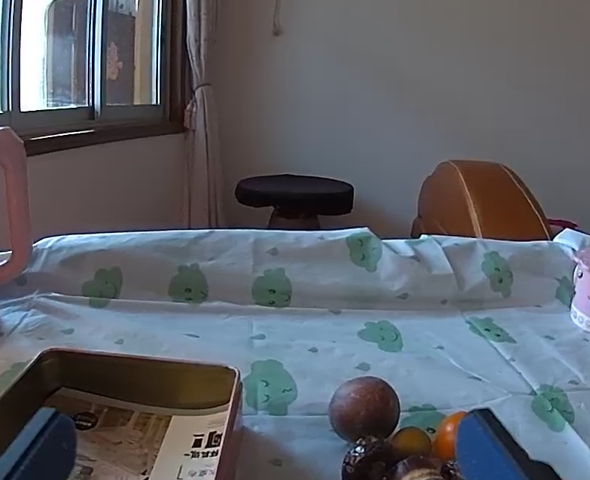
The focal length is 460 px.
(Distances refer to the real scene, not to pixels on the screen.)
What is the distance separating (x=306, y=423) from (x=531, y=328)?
312mm

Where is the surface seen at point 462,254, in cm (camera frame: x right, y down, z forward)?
(21.3, 1.5, 55.8)

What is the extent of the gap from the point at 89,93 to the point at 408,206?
1.795 meters

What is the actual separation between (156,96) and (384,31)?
130.4 centimetres

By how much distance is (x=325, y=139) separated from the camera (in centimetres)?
260.9

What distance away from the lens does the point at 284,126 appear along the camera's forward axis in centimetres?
262.5

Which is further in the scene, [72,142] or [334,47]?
[334,47]

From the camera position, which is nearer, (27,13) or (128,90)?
(27,13)

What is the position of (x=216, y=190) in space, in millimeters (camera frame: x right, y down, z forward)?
(-435, -279, 2530)

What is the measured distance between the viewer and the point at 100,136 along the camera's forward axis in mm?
1705

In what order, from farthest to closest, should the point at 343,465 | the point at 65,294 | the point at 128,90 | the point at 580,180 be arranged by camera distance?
the point at 580,180, the point at 128,90, the point at 65,294, the point at 343,465

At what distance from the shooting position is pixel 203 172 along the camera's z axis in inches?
96.00

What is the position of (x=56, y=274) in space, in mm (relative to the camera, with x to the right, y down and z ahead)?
(-270, 35, 472)

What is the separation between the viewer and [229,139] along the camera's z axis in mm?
2678

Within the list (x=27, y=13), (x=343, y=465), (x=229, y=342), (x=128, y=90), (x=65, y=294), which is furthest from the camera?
(x=128, y=90)

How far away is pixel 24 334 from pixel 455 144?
2475 millimetres

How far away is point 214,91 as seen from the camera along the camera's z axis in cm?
262.4

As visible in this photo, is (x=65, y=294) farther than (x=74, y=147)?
No

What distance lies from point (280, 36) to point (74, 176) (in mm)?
1525

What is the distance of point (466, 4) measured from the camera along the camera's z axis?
2.250 meters

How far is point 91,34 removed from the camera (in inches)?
66.42

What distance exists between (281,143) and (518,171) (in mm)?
1393

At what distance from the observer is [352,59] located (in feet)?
8.113
